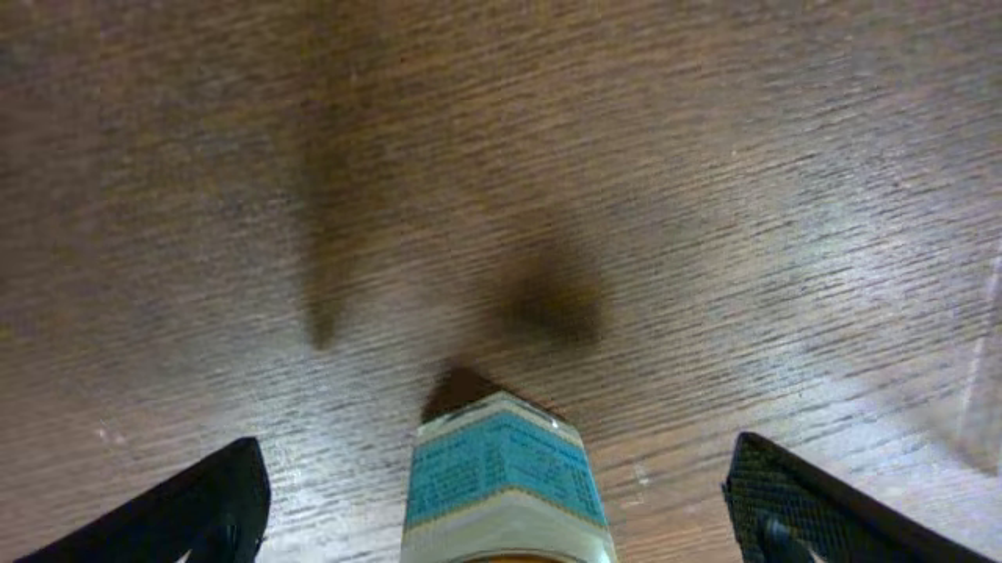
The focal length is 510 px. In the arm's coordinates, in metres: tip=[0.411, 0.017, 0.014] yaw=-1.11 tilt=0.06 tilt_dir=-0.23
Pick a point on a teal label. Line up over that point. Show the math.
Teal label: at (498, 454)
Going straight down, the gripper lands at: (497, 462)
Offset right in the picture ≈ 0.000 m
Offset up in the picture ≈ 0.001 m
Picture right, in the arm's axes = (cos(yaw), sin(yaw)) = (cos(-1.11), sin(-1.11)) = (0.445, -0.896)
Picture up, in the arm's axes = (-sin(yaw), cos(yaw)) = (0.896, 0.445)
Move = offset right · picture right + offset up · picture up = 0.000 · (0.445, -0.896) + 0.001 · (0.896, 0.445) = (0.001, 0.000) m
Goal = tip + move = (0.411, 0.017) + (0.001, 0.000) = (0.412, 0.017) m
Distance to move = √(0.001² + 0.000²) = 0.001 m
Lined up before moving (within 0.02 m)? 0.001 < 0.02, so yes
